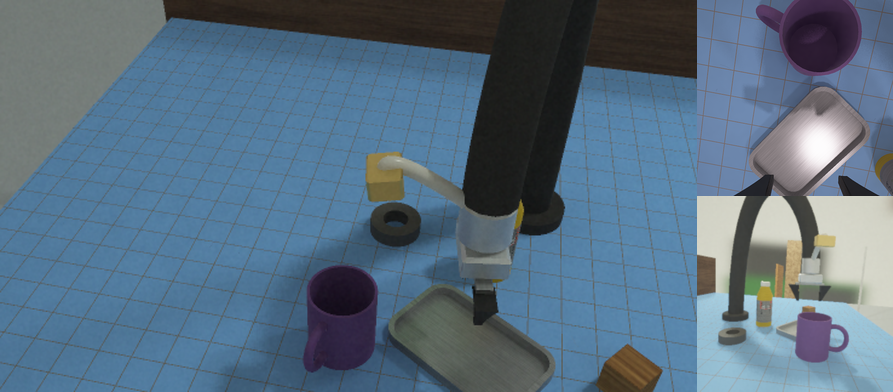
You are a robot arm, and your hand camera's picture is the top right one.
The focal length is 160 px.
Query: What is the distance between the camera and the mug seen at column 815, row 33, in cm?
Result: 21.9cm
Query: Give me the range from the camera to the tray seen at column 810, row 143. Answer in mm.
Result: 240mm
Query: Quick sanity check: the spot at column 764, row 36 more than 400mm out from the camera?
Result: Nope
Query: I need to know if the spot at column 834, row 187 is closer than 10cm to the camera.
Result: Nope
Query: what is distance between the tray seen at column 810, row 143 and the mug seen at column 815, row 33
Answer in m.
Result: 0.157m
